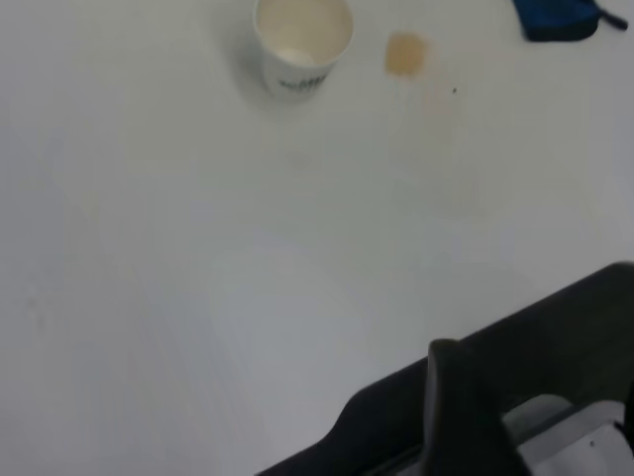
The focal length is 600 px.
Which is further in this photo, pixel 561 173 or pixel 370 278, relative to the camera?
pixel 561 173

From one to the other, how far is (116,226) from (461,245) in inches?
13.72

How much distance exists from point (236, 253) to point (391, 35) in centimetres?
29.8

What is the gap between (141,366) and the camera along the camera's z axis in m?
0.57

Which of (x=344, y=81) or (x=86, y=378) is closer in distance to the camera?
(x=86, y=378)

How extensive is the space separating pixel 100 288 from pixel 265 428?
0.669 feet

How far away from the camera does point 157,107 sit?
0.61m

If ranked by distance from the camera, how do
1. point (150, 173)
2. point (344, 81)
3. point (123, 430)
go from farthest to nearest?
point (344, 81)
point (150, 173)
point (123, 430)

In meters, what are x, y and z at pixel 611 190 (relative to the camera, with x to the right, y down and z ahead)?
(0.320, -0.061, 0.682)

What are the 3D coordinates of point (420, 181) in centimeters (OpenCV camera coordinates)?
(10.3, -6.8, 64.6)

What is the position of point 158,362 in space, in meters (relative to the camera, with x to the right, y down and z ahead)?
(-0.154, 0.109, 0.569)

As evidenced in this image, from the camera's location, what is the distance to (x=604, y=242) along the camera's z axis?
66.9cm

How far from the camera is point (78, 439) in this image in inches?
21.51

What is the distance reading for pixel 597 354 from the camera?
64.4 centimetres

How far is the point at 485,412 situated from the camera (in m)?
0.10

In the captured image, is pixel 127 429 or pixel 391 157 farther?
pixel 391 157

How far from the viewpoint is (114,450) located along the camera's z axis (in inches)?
21.63

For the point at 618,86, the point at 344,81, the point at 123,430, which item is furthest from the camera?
the point at 618,86

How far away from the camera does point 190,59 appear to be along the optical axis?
0.63 m

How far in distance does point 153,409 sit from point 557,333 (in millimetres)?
413

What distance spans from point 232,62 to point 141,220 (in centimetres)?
19.0

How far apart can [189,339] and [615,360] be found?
0.44 m

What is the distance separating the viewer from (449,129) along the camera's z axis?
0.66 metres
